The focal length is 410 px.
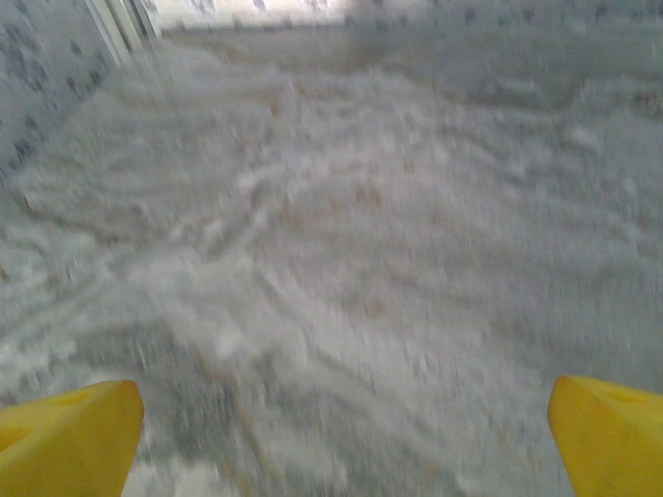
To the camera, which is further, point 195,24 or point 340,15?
point 195,24

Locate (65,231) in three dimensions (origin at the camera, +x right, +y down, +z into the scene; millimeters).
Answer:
(-155, -10, 230)

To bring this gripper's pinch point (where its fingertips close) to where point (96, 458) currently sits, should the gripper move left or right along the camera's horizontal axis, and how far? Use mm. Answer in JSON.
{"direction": "left", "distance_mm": 48}

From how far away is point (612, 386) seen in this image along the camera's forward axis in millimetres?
84

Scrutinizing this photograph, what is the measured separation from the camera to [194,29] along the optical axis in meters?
0.406

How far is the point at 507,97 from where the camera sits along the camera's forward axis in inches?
11.08

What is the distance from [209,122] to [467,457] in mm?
261

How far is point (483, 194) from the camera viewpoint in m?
0.223

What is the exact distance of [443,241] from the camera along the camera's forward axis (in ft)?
0.668

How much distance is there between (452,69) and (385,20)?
12.1 cm

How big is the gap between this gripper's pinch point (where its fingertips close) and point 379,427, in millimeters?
66

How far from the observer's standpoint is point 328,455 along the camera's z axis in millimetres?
145

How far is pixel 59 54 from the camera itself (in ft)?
1.167

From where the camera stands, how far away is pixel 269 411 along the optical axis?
156 millimetres

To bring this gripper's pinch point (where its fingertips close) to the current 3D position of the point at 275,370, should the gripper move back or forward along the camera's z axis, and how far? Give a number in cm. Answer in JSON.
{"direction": "forward", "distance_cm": 7.4}

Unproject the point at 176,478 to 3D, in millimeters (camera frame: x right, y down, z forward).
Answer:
(-57, 82, 143)

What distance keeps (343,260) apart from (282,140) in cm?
11.1

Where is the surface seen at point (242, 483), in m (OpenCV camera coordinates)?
(-0.033, 0.082, 0.141)

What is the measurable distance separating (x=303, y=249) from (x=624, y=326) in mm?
146

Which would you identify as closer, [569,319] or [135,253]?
[569,319]

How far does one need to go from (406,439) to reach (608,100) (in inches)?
10.30

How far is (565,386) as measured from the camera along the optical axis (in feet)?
0.289

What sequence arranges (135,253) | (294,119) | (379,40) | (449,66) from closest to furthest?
(135,253) < (294,119) < (449,66) < (379,40)

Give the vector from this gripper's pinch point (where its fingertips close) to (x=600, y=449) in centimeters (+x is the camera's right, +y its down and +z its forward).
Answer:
(4.9, 0.3, -1.6)

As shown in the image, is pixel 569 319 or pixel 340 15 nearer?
pixel 569 319

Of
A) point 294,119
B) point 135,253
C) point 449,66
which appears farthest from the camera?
point 449,66

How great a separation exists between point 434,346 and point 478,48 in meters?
0.273
